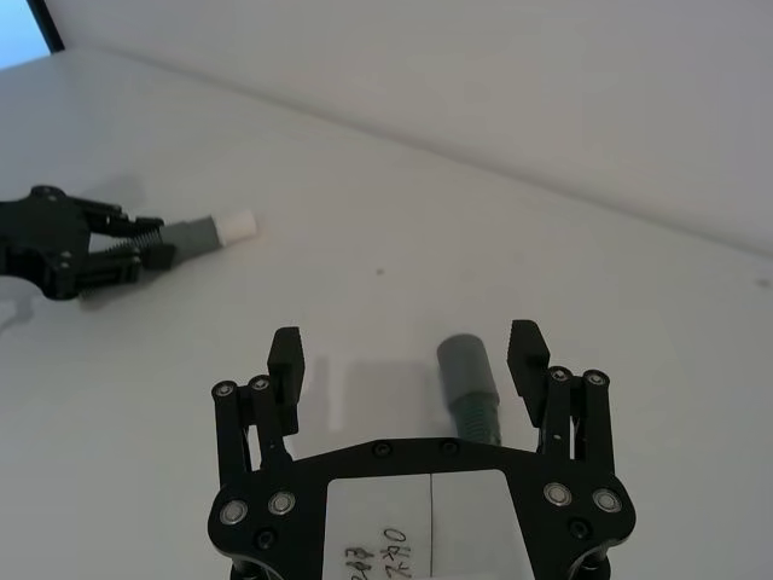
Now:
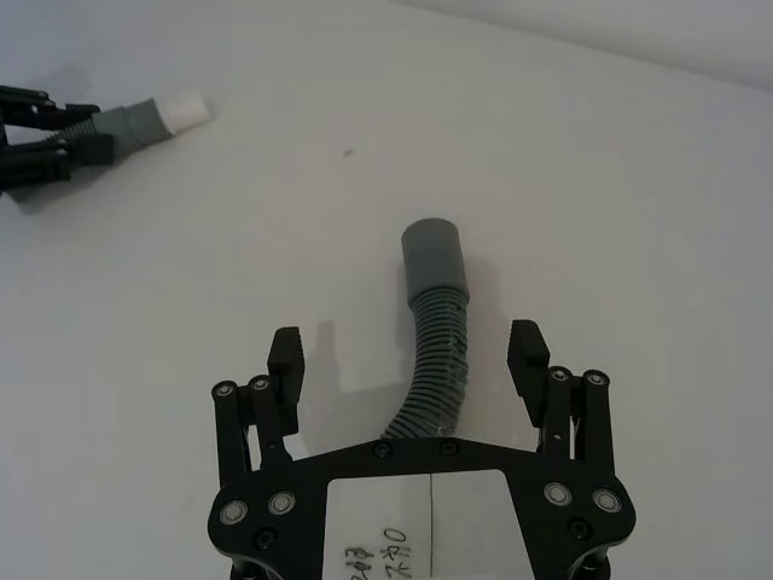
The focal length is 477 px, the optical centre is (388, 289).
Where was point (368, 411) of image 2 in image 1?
hidden
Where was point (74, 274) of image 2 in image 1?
[128, 367]
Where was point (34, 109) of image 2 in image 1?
[107, 220]
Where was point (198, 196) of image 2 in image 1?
[248, 302]
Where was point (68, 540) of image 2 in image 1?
out of view
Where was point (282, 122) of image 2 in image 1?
[321, 244]
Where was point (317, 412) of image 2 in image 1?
hidden
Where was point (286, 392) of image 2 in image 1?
on the gripper
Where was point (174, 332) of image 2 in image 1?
hidden
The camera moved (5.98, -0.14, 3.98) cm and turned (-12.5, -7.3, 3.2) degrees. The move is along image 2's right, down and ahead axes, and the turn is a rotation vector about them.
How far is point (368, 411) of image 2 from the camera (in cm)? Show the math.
Match in image 1: hidden, so can't triangulate
Depth ≈ 21.1 cm
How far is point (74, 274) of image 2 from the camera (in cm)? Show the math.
Match in image 1: (128, 367)
Lens distortion: small
With the camera's turn undone = (128, 367) rotated by (12.5, 7.3, -3.2) degrees = (207, 272)
Shift in x = 207 − 74 = 133 px
Pixels from centre = 207 − 388 = -181 px
Depth = (focal length × move right − pixels from centre × move ahead) ÷ shift = (477 × 5.98 − (-181) × 3.98) ÷ 133 = (2852.46 − (-720.38)) ÷ 133 = 3572.84 ÷ 133 = 26.9 cm
